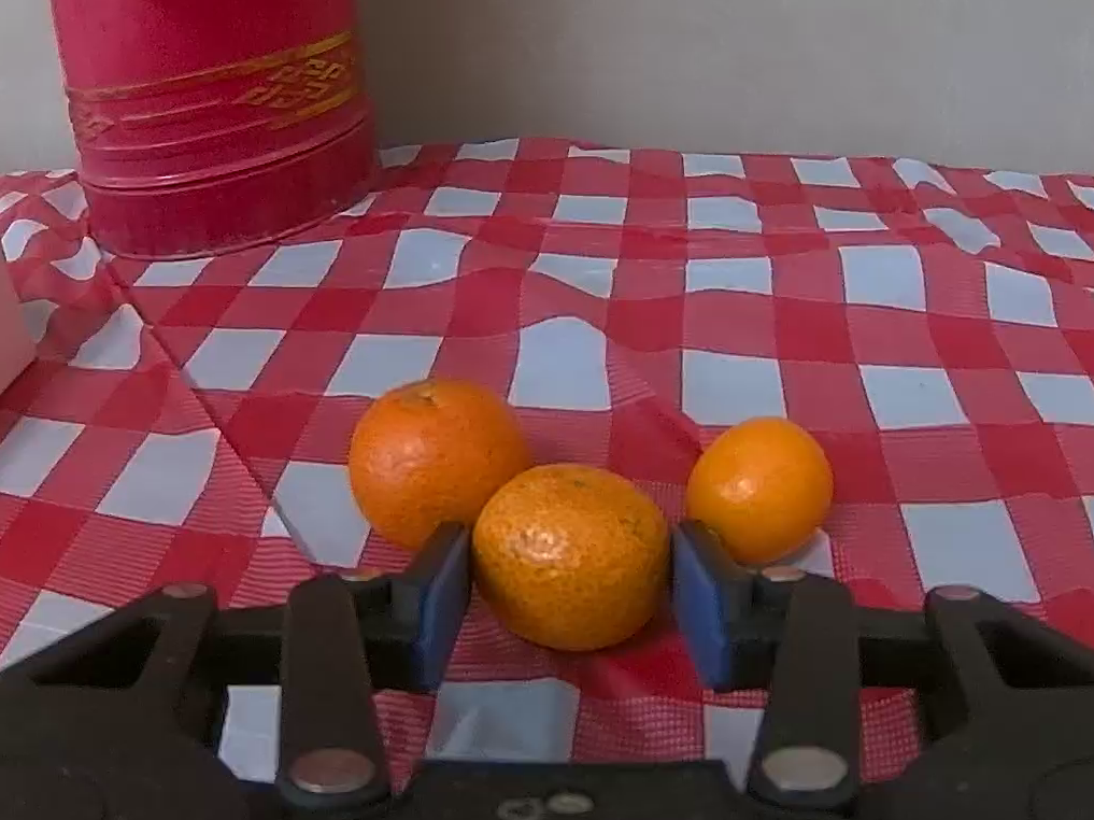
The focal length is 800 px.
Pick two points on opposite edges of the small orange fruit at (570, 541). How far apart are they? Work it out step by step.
Real size ≈ 3.3 cm
Edge pixels: (570, 464), (570, 650)
Size in pixels = 650 − 464 = 186 px
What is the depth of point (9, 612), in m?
0.157
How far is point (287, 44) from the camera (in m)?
0.294
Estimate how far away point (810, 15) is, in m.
0.376
